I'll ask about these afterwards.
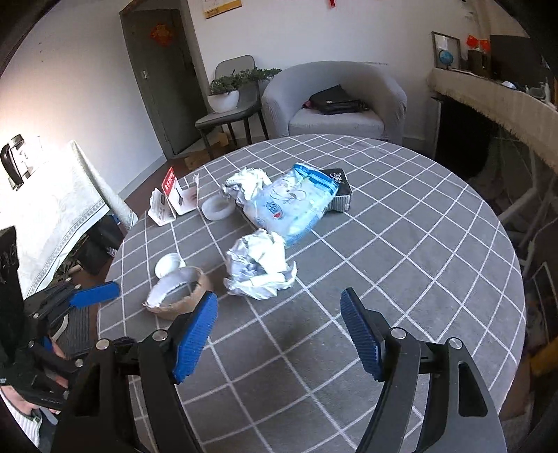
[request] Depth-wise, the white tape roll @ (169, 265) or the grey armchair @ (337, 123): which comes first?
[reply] The white tape roll
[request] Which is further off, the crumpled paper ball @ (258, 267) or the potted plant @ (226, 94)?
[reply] The potted plant
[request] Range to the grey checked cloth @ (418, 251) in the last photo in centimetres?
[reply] ~15.5 cm
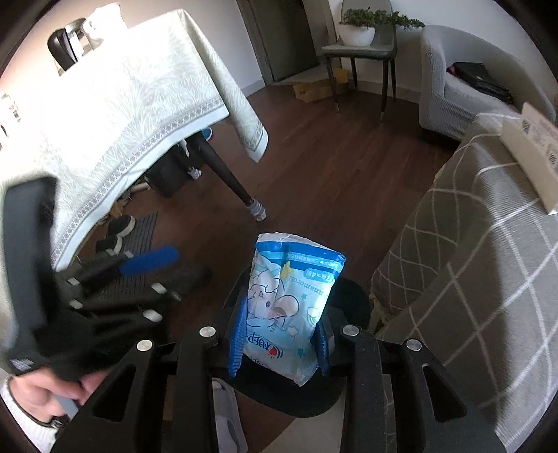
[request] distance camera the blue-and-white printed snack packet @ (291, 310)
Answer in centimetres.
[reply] ~9.2 cm
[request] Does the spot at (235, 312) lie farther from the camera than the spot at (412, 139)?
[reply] No
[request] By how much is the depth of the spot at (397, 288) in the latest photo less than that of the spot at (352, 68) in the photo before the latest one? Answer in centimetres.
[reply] 76.4 cm
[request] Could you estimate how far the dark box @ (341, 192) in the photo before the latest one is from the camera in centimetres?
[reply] ~19.4 cm
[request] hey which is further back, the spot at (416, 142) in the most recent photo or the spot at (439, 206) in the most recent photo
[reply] The spot at (416, 142) in the most recent photo
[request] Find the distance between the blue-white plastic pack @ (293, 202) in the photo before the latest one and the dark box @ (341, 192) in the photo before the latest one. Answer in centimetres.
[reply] ~5.2 cm
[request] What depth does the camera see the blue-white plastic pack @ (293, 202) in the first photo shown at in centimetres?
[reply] ~17.9 cm
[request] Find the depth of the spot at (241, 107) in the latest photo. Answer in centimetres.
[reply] ~41.0 cm
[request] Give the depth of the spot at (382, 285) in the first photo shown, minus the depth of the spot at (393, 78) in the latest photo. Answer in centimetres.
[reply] -85.0 cm
